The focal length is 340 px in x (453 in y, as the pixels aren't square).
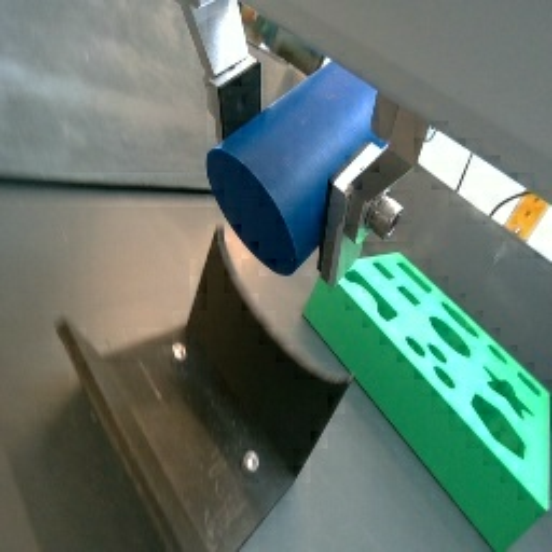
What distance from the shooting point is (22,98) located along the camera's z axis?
298mm

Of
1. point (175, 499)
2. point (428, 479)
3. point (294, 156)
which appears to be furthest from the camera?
point (428, 479)

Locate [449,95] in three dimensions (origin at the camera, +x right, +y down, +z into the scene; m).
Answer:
(0.032, -0.024, 0.060)

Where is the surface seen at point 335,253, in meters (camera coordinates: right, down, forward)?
(0.024, -0.006, 0.124)

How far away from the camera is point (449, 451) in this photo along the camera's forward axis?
28.2cm

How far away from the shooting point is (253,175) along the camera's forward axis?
0.380 feet

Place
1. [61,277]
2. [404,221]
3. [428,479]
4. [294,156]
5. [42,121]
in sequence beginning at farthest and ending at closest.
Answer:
[404,221] > [42,121] > [428,479] > [61,277] > [294,156]

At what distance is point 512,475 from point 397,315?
139mm

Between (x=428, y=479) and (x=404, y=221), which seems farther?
(x=404, y=221)

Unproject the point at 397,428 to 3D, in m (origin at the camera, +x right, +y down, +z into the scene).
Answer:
(0.118, 0.106, 0.310)

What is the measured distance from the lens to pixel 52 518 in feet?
0.499

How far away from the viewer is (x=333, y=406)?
0.195m

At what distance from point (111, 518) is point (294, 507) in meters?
0.107

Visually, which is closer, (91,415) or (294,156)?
(294,156)

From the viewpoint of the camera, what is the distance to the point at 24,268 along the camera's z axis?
0.778 ft

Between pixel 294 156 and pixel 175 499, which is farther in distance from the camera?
pixel 175 499

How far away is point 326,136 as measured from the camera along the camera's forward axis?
125 millimetres

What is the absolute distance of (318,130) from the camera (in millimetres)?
125

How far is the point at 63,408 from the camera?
0.186 meters

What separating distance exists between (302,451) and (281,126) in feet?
0.501

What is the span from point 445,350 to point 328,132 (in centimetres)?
29.5

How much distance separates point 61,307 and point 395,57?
24.1 cm
